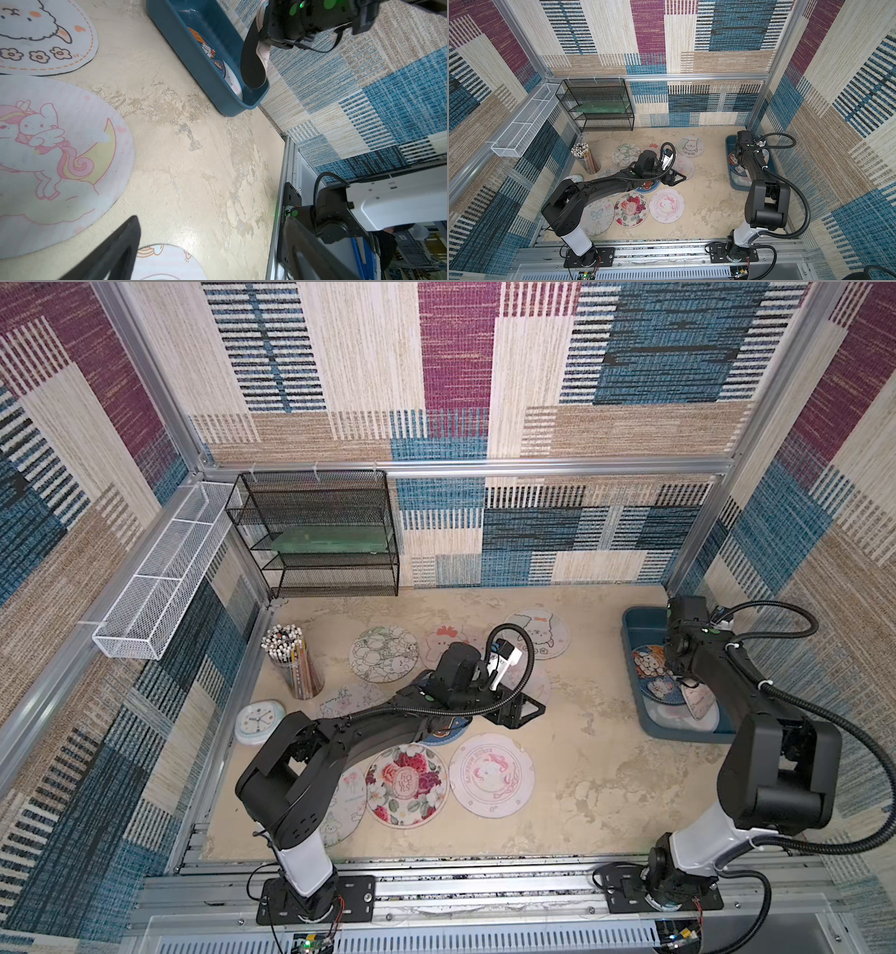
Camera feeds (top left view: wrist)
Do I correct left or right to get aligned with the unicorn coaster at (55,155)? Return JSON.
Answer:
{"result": "left"}
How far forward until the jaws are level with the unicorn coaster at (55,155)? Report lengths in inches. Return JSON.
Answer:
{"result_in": 3.1}
